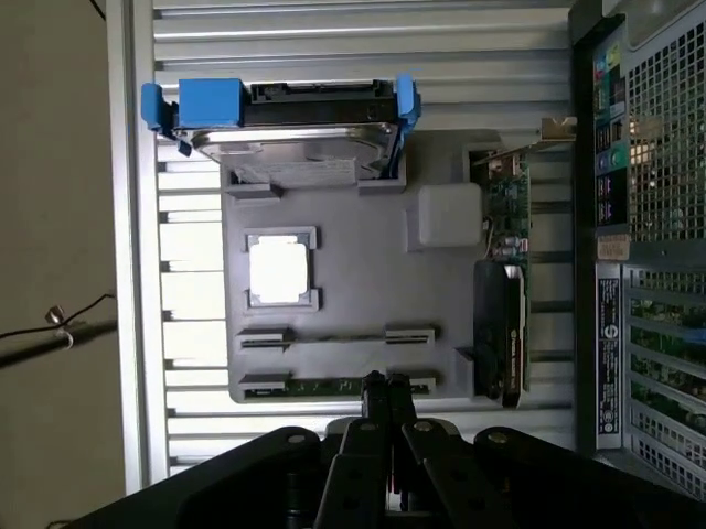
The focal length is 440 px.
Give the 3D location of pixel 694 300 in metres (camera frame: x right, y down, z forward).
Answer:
(0.201, 0.018, 0.252)

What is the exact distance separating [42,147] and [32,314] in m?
0.47

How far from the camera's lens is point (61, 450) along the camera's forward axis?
47.23 inches

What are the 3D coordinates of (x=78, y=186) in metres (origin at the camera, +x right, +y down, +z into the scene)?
(-0.754, -0.228, 1.186)

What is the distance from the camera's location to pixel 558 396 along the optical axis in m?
0.34

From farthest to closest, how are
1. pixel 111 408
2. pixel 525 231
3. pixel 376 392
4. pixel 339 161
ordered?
1. pixel 111 408
2. pixel 525 231
3. pixel 339 161
4. pixel 376 392

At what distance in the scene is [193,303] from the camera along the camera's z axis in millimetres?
347

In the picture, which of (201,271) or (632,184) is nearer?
(632,184)

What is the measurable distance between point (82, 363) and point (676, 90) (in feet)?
4.50

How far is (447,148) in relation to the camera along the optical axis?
333mm

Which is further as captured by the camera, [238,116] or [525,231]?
[525,231]

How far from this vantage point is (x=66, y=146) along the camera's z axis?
3.903 ft

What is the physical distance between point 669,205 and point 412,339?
0.586ft

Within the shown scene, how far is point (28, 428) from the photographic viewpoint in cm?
120.4

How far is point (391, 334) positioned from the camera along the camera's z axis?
0.32 m

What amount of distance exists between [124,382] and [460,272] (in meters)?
0.28

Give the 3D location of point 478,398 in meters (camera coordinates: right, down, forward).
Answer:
(0.100, 0.102, 0.343)

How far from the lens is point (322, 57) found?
34.0 centimetres

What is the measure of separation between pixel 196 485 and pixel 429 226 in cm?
14.5

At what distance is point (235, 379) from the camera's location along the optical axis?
0.34 m

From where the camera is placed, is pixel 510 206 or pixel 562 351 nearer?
pixel 510 206

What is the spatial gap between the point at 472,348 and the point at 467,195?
0.17 m

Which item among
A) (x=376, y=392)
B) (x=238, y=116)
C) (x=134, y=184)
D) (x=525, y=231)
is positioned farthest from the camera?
(x=134, y=184)
